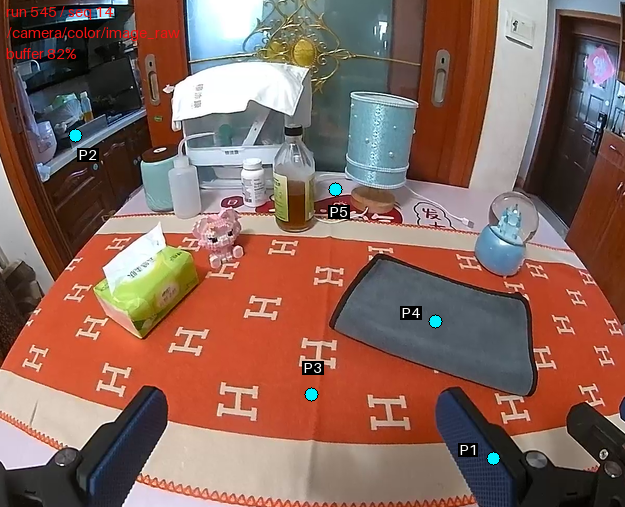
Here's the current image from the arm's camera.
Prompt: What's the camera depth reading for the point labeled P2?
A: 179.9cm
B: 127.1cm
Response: B: 127.1cm

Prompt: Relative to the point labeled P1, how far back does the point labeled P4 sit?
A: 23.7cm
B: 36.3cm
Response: B: 36.3cm

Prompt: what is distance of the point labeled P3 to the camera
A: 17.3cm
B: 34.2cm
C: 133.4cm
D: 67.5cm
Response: B: 34.2cm

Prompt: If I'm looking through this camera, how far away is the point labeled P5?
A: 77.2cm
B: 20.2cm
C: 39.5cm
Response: A: 77.2cm

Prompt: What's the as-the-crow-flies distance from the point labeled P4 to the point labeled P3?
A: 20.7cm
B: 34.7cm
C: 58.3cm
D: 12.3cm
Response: A: 20.7cm

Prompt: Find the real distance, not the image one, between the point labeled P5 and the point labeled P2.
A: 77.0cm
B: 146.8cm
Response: B: 146.8cm

